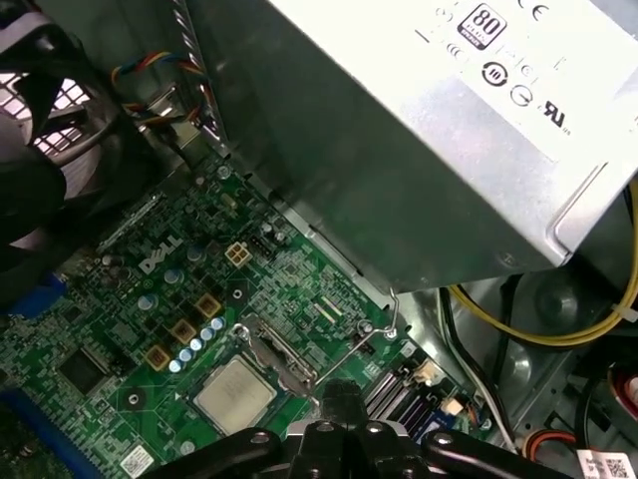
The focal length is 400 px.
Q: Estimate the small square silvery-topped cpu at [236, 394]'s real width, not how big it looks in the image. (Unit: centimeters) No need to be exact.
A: It's about 3 cm across.
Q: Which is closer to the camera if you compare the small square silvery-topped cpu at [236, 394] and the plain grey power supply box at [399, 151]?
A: The plain grey power supply box, it seems.
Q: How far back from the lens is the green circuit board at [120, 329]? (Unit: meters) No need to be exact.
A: The camera is 0.21 m from the green circuit board at [120, 329].
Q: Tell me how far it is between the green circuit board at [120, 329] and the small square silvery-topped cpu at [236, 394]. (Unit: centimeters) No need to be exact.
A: Estimated: 7 cm.
